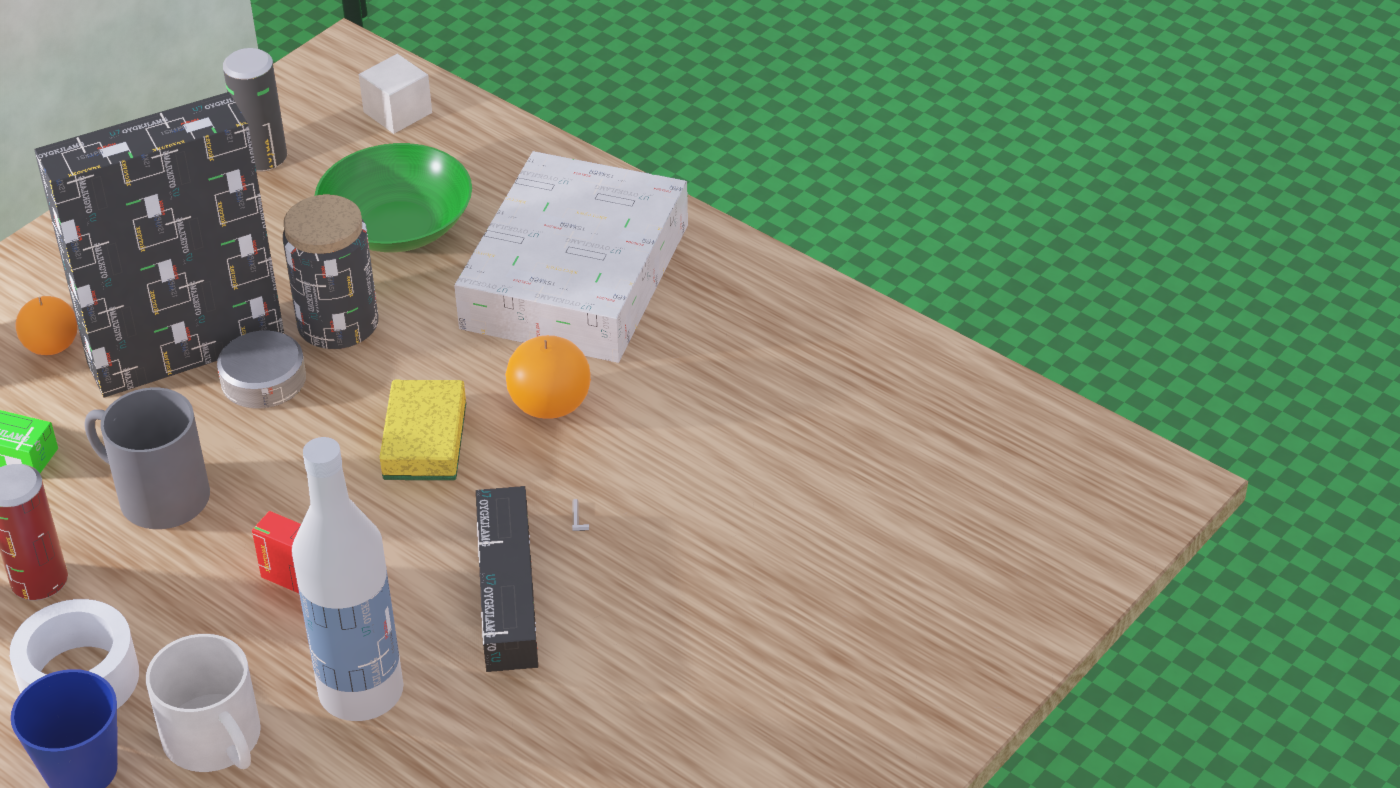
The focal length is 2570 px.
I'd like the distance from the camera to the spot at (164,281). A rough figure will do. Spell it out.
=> two hundred fifty-one centimetres
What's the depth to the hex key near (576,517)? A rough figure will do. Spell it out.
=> two hundred forty-three centimetres
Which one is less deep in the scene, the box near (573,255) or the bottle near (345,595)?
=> the bottle
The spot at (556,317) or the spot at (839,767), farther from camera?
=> the spot at (556,317)
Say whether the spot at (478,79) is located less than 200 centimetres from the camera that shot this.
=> no
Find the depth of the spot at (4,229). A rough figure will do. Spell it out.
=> three hundred centimetres
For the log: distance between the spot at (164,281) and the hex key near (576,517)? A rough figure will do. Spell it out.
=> forty-seven centimetres
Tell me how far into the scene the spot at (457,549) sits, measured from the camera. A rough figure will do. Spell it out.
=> two hundred forty-one centimetres
